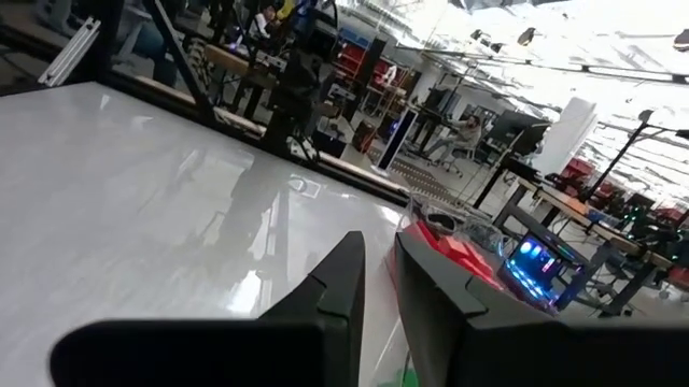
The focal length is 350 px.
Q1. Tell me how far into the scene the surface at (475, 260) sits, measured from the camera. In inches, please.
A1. 19.6 inches

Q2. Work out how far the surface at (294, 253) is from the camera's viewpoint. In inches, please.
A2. 17.0 inches

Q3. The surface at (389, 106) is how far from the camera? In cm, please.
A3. 488.5 centimeters

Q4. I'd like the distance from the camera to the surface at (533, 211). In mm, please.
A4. 3665 millimeters

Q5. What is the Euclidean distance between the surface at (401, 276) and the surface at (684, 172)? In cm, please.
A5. 457.2 centimeters

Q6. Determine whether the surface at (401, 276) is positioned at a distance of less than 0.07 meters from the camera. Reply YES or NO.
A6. NO

